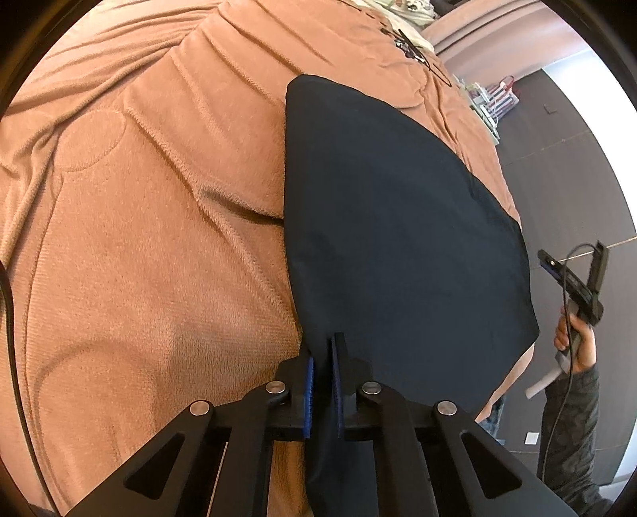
Q: If I'm looking through this camera, how far away is the spot at pixel <421, 142>?
(A) 69 mm
(B) 120 mm
(C) 359 mm
(D) 207 mm
A: (D) 207 mm
Q: If you measured from the camera, would the spot at pixel <172, 366> or the spot at pixel <456, 319> be closer?
(A) the spot at pixel <456, 319>
(B) the spot at pixel <172, 366>
A: (B) the spot at pixel <172, 366>
Q: Please tell me the depth of the spot at pixel <387, 112> as seen from the camera.
(A) 60 mm
(B) 34 mm
(C) 188 mm
(D) 106 mm
A: (C) 188 mm
Q: Using depth, how far is the spot at pixel <278, 479> from the spot at pixel <425, 323>?
(A) 218 mm
(B) 97 mm
(C) 146 mm
A: (C) 146 mm
Q: Which is at a greater distance from the camera, the spot at pixel <278, 479> or the spot at pixel <425, 323>?
(A) the spot at pixel <278, 479>
(B) the spot at pixel <425, 323>
A: (B) the spot at pixel <425, 323>
Q: Estimate how far from the lens the spot at pixel <406, 97> is.
(A) 153 mm
(B) 295 mm
A: (B) 295 mm
